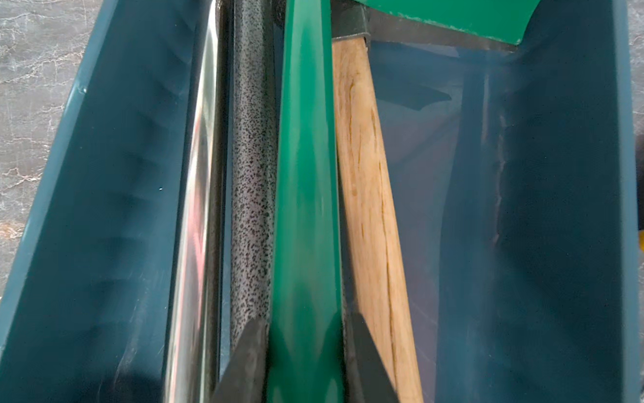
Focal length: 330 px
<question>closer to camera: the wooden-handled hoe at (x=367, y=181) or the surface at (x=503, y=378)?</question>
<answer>wooden-handled hoe at (x=367, y=181)</answer>
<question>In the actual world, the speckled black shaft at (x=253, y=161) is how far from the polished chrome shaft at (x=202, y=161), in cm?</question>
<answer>2.8</answer>
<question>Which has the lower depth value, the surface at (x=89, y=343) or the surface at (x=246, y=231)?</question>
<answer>surface at (x=246, y=231)</answer>
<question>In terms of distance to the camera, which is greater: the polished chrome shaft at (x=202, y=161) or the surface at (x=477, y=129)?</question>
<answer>surface at (x=477, y=129)</answer>
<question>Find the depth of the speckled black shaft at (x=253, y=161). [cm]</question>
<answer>15.3</answer>
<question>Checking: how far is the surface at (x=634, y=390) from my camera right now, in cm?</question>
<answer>14.1</answer>
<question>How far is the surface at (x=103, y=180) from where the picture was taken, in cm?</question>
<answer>16.0</answer>
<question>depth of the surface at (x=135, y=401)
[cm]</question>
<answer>18.9</answer>
